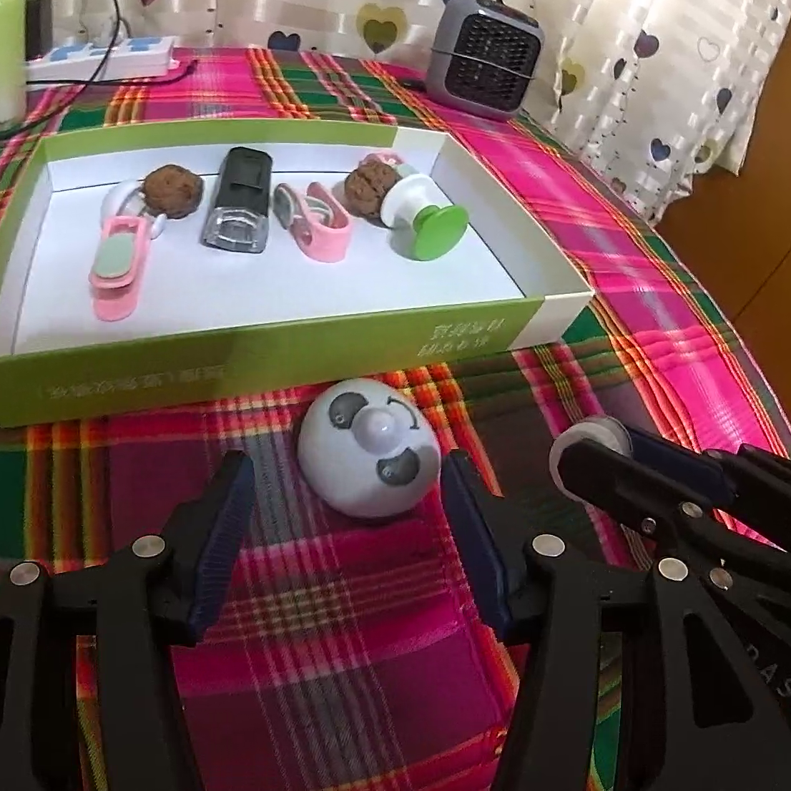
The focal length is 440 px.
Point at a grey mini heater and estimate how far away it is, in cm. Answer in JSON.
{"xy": [488, 46], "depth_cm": 35.5}
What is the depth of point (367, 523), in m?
0.129
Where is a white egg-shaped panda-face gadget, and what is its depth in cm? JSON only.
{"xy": [368, 447], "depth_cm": 12.5}
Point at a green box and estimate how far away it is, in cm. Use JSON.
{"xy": [94, 362], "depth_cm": 10.7}
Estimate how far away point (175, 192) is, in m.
0.180
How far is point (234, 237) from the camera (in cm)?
18.4
